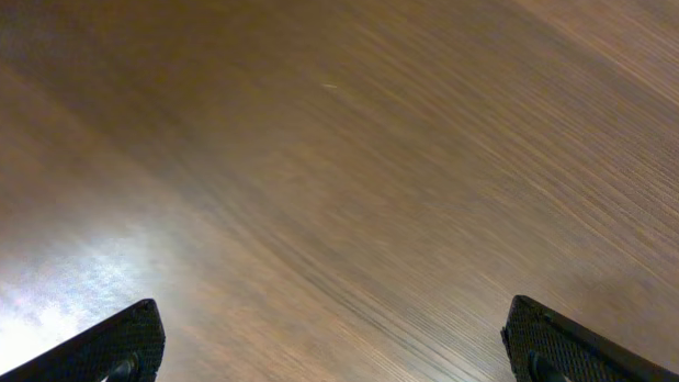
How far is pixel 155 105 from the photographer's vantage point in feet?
1.012

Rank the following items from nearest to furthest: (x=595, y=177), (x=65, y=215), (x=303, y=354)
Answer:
1. (x=595, y=177)
2. (x=303, y=354)
3. (x=65, y=215)

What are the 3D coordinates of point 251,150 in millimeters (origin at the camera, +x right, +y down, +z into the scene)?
(-74, -34, 299)

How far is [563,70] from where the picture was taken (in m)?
0.262

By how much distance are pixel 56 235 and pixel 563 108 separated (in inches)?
17.79

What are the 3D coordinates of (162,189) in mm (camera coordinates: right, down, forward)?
(-156, -1, 313)

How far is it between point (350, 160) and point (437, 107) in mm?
79

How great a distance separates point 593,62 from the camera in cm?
25.9

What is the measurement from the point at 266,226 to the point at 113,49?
0.678 feet

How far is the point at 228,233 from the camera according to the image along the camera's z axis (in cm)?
30.7

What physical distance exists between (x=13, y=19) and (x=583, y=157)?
50.1 centimetres

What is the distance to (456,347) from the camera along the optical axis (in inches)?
11.29

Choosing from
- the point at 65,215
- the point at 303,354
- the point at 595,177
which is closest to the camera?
the point at 595,177

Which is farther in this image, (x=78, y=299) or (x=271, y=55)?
(x=78, y=299)

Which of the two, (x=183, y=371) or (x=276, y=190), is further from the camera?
(x=183, y=371)

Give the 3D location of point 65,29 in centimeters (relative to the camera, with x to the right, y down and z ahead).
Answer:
(-24.7, -14.6, 31.6)

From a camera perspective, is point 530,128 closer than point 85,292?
Yes

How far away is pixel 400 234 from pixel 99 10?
326 millimetres

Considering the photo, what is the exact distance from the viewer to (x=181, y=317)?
0.320 meters

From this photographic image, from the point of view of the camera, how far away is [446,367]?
0.949 ft

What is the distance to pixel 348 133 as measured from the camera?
28.6 centimetres

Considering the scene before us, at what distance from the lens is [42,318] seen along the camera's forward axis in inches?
13.47

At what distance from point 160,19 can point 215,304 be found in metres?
0.252
